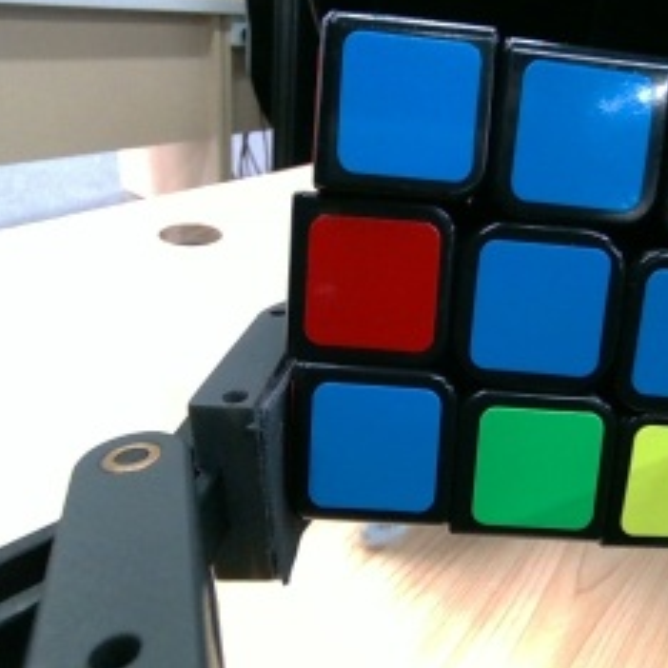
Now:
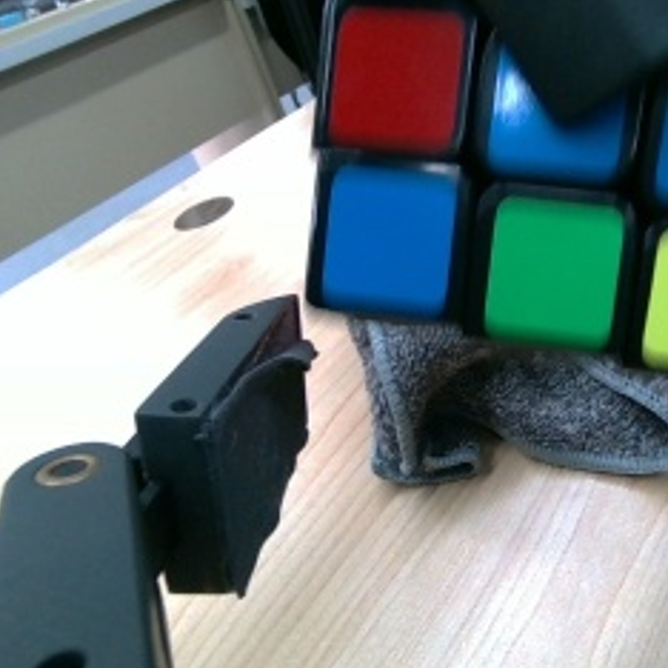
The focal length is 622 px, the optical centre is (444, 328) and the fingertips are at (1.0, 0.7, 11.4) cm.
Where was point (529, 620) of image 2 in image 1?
[506, 663]
